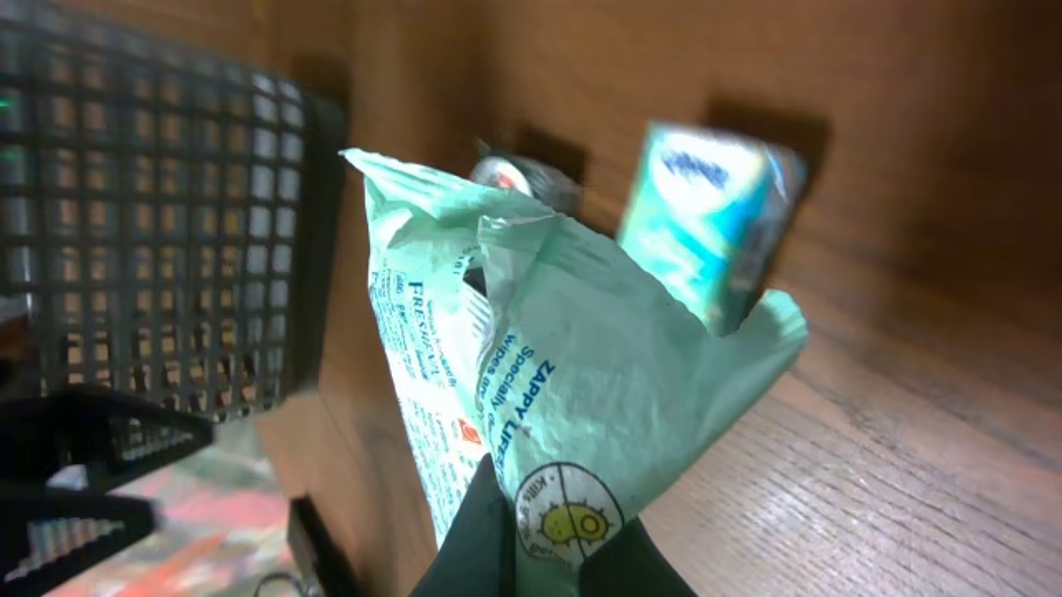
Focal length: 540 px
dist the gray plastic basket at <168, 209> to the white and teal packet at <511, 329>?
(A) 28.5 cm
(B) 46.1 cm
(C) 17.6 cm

B

